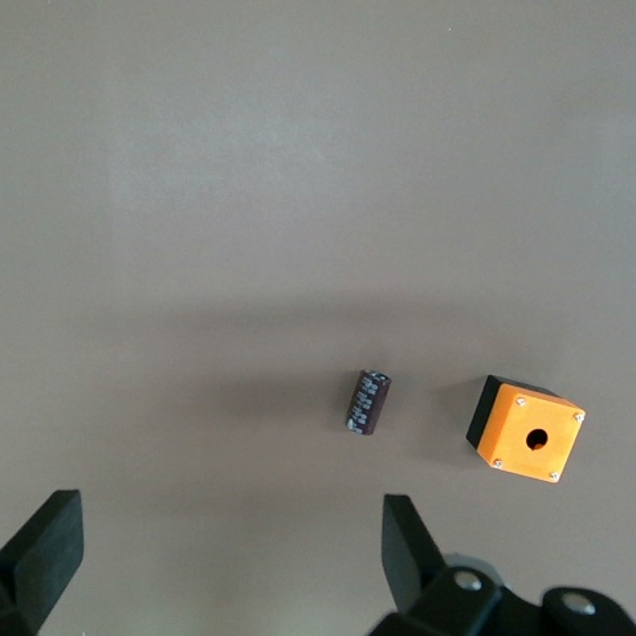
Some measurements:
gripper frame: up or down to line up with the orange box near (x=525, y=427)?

down

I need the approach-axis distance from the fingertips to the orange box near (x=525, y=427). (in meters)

around 0.312 metres

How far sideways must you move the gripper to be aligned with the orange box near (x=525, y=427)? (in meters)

right 0.256 metres

